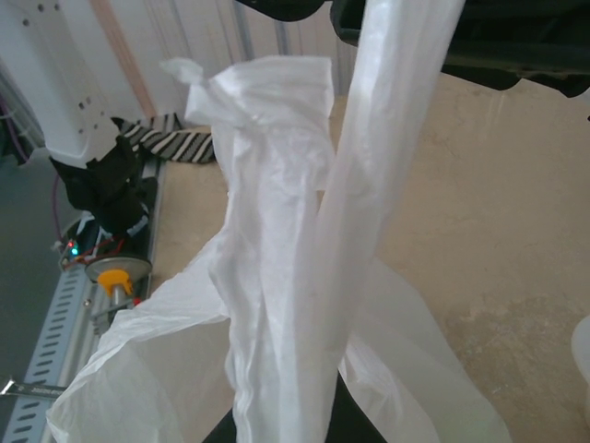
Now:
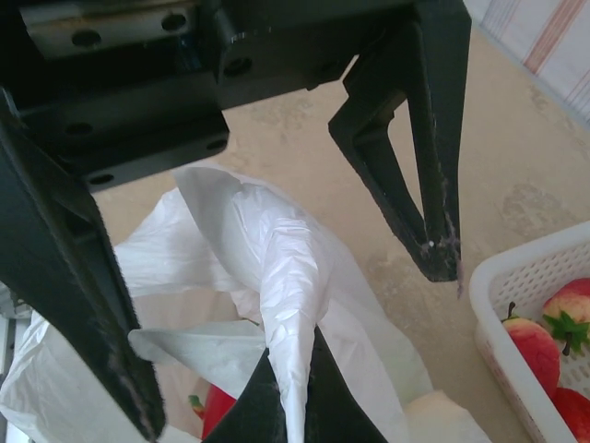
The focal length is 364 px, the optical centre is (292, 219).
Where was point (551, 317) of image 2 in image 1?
out of view
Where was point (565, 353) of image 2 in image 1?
out of view
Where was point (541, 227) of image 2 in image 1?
out of view
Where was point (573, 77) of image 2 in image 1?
out of view
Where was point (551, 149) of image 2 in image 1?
out of view
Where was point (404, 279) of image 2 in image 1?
[490, 337]
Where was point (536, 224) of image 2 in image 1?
out of view
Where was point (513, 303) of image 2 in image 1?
out of view
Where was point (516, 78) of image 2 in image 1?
out of view
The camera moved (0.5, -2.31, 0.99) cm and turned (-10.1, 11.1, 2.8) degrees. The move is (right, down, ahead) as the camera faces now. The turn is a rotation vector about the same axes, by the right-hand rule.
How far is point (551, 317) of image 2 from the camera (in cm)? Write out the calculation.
Match in image 1: out of view, so can't triangulate
Estimated depth ≈ 32.7 cm
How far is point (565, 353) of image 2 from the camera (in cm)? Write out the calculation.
Match in image 1: out of view, so can't triangulate
Estimated depth ≈ 31.1 cm
